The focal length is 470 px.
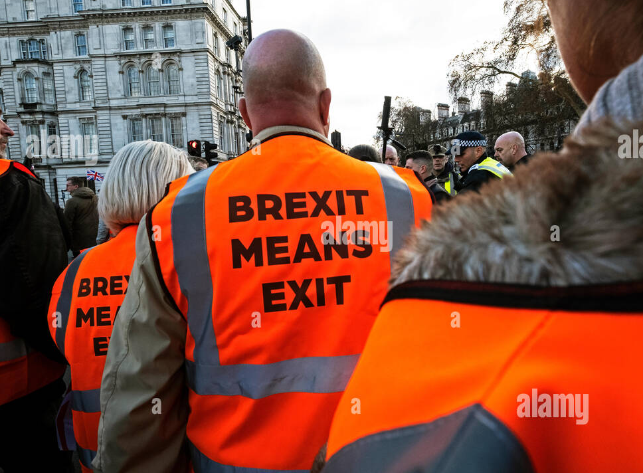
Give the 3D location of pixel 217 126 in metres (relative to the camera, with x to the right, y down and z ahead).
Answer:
(-10.02, -10.63, 47.44)

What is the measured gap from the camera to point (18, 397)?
2.60m

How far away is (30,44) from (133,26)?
10.8 metres

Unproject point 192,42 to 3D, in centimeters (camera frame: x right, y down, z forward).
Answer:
(-1206, -1818, 4659)

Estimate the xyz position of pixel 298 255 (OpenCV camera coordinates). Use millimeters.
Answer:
(-79, 70, 1691)

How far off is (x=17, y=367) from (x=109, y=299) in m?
0.72

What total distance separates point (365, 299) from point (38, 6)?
58.4m

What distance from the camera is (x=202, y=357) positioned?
1.67m

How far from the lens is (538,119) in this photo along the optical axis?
2550 centimetres

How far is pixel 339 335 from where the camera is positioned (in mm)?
1669

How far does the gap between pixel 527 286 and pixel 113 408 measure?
1.64 metres

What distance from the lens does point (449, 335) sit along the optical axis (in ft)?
1.67

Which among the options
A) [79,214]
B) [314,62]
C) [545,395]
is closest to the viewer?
[545,395]

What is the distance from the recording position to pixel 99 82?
46169mm

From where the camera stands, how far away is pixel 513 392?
45 cm

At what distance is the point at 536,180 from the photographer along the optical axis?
20.8 inches

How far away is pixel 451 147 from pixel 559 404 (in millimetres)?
8089

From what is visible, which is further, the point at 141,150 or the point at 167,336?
the point at 141,150

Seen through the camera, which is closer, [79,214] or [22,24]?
[79,214]

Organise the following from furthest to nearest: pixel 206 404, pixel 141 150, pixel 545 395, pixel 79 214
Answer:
pixel 79 214 → pixel 141 150 → pixel 206 404 → pixel 545 395

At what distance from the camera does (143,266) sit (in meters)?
1.71

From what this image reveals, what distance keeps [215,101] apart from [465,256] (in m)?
49.1

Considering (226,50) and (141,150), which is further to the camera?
(226,50)
